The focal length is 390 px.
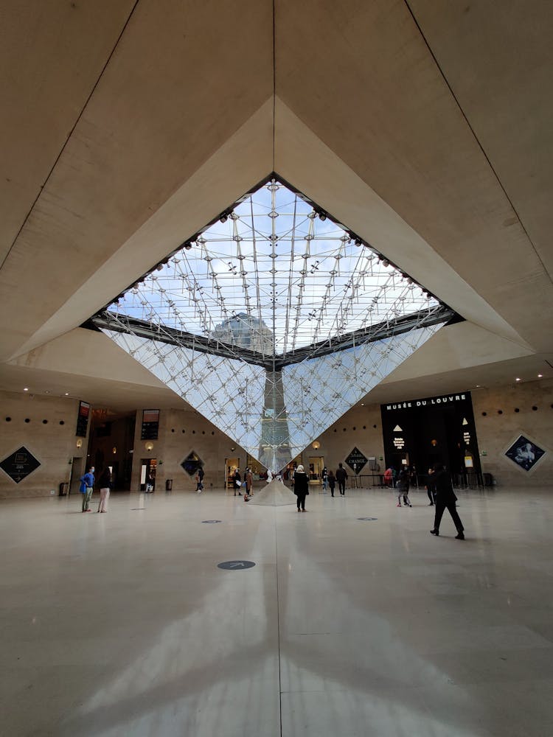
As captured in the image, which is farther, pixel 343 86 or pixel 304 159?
pixel 304 159

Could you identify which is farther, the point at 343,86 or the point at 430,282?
the point at 430,282

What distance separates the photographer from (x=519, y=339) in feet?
48.6

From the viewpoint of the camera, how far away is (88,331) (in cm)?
1702

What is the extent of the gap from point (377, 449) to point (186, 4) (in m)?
27.0

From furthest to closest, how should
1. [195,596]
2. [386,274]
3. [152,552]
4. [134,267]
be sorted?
[386,274] > [134,267] > [152,552] > [195,596]

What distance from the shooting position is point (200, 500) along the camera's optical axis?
57.6ft

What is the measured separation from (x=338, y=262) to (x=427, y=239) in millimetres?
6702

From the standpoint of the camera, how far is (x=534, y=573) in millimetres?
4613

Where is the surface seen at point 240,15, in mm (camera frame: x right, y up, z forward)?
(-401, 3876, 4301)

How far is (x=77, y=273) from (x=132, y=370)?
11.3 m

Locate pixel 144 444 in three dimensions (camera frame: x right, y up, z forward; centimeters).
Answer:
(-904, -516, 2673)

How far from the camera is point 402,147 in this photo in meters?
5.68

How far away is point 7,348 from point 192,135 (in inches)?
441

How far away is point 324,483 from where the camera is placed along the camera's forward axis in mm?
23500

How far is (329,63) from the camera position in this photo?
15.8 feet

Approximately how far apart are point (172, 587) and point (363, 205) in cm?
745

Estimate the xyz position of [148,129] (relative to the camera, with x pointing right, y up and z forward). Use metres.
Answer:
(-1.73, 3.24, 5.30)

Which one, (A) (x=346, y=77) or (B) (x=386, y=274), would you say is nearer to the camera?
(A) (x=346, y=77)

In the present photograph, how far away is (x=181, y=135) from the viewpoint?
5.58 m

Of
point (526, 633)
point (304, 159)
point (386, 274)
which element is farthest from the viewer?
point (386, 274)

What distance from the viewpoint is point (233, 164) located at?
7578 mm

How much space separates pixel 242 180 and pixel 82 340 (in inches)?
463
